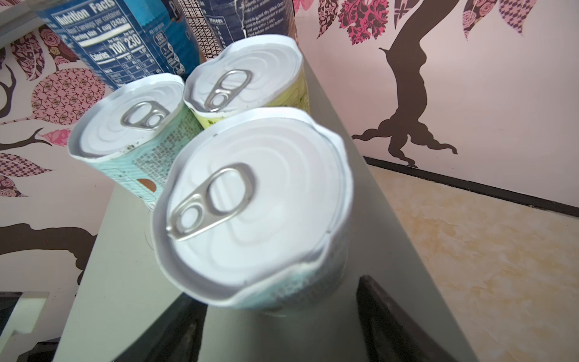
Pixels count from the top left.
Along the viewing direction, how far away is the short white-lidded can at (252, 211), in millimetres? Just the number.
69
how much left or right till im lined up with the short white-lidded can at (252, 211)
[millimetres]
left: 9
On the wrist camera, does the arm need to shift up or down to be pointed dead at the short white-lidded can at (252, 211)?
up
